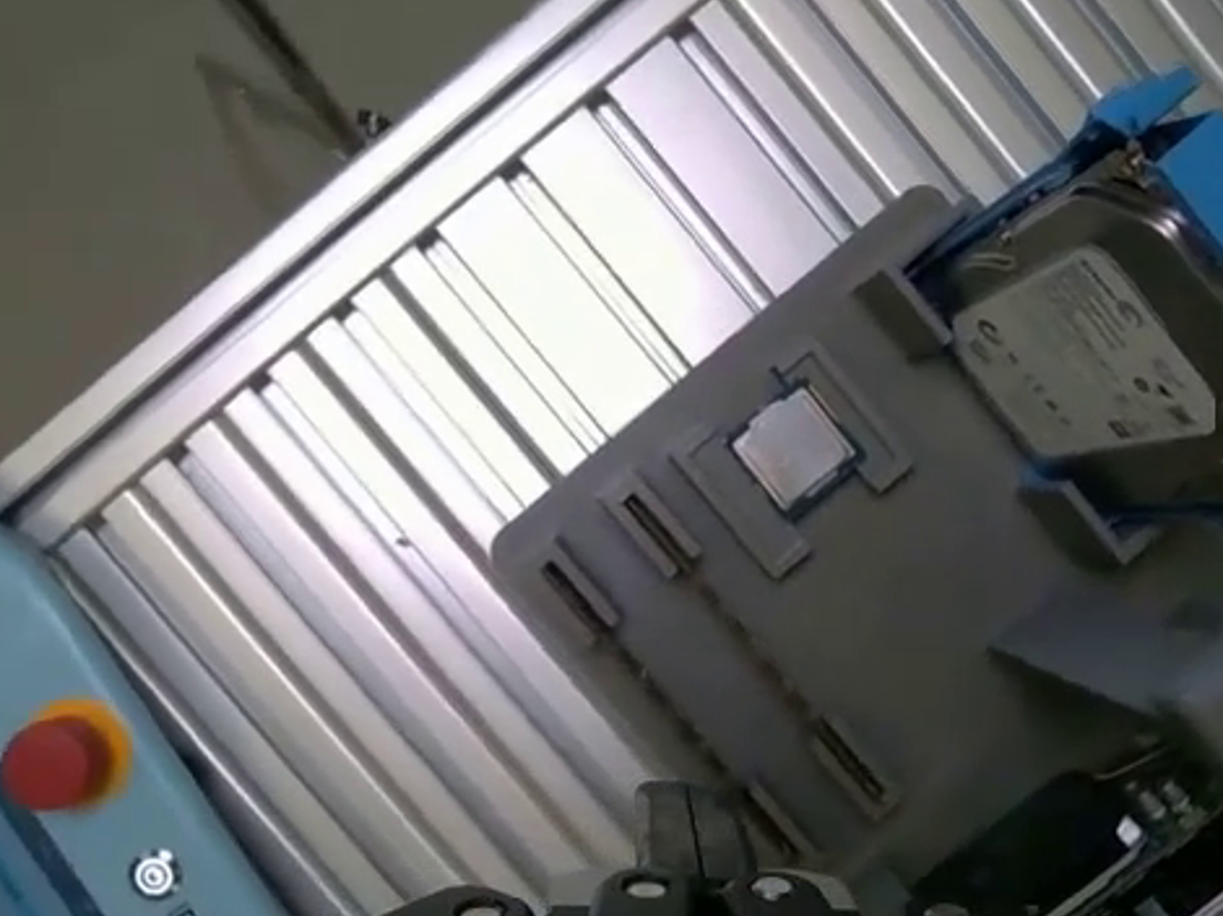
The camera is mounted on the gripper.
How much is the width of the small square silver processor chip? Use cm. around 3.3 centimetres
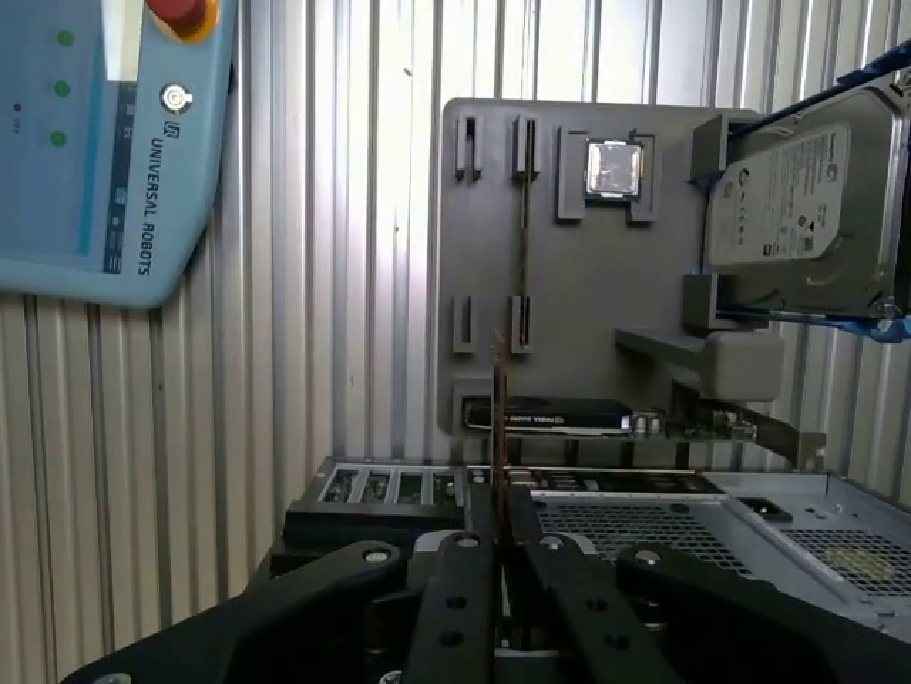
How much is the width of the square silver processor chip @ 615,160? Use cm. around 3.3 centimetres
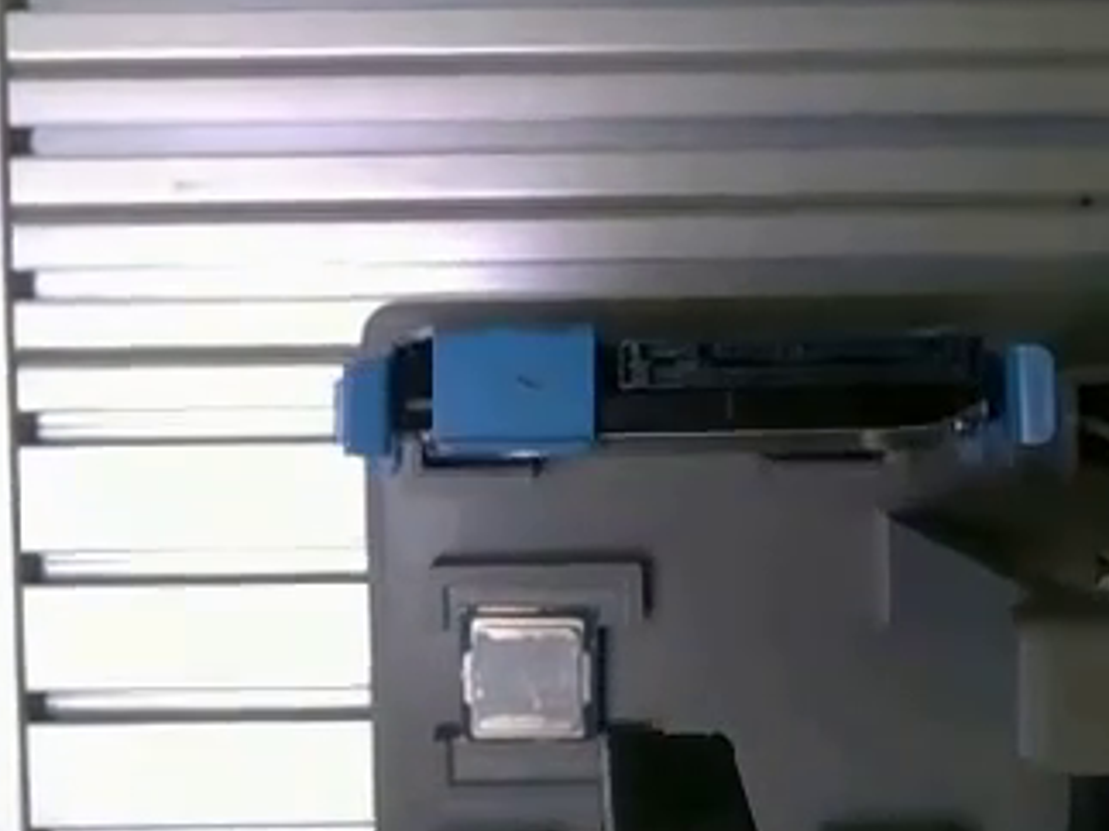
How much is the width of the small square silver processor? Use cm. around 3.4 centimetres
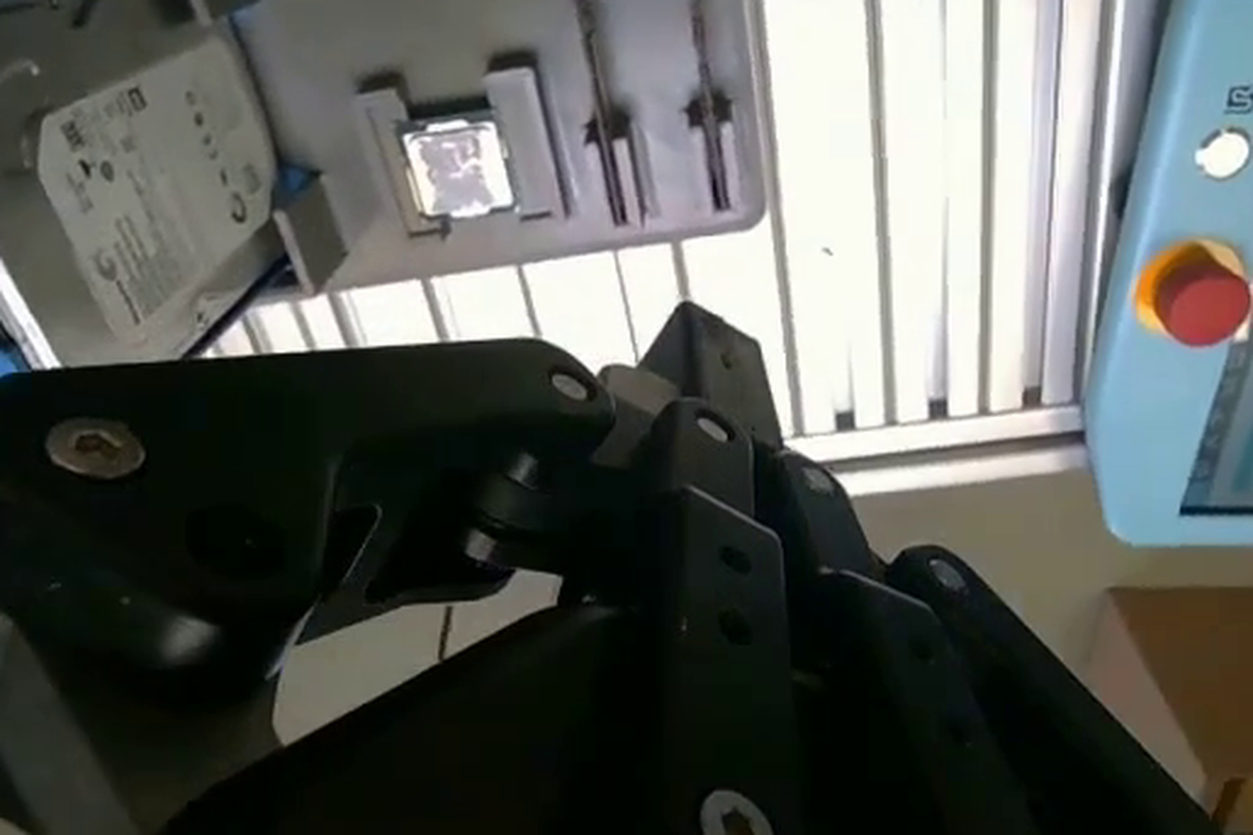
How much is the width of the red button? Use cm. around 3.1 centimetres
